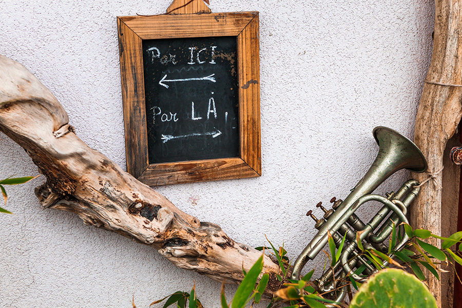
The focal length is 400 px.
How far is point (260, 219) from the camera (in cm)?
78.6
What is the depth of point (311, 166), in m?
0.792
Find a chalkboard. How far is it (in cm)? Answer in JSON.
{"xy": [191, 95], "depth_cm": 72.6}
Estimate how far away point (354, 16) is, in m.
0.768
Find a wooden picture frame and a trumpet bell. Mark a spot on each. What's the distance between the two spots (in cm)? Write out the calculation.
Wooden picture frame: pixel (245, 94), depth ≈ 73.1 cm
Trumpet bell: pixel (399, 150), depth ≈ 74.3 cm
Offset in the image plane ≈ 30.1 cm
Depth offset = 74.3 - 73.1 = 1.2 cm
Total distance = √(offset in the image plane² + depth offset²) = √(30.1² + 1.2²) = 30.1 cm
